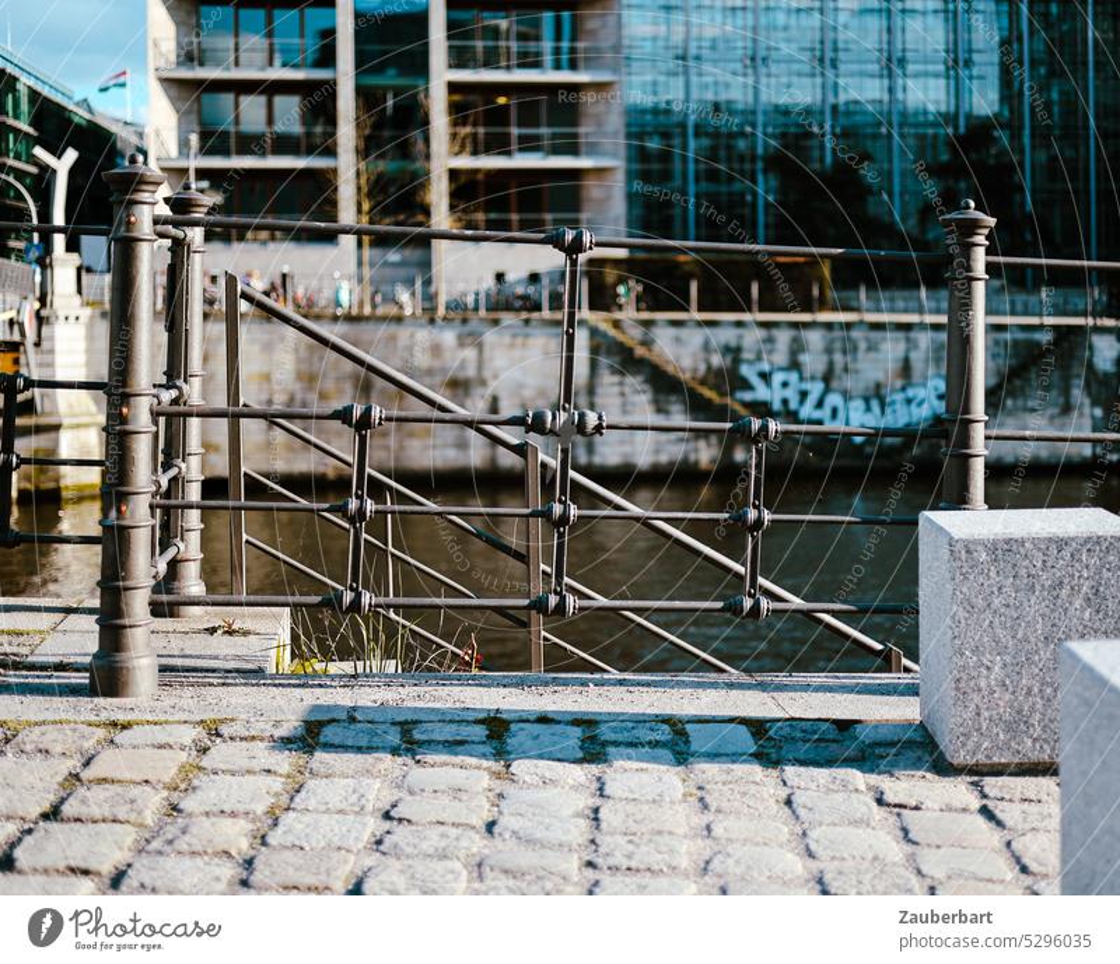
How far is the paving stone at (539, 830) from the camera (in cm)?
309.8
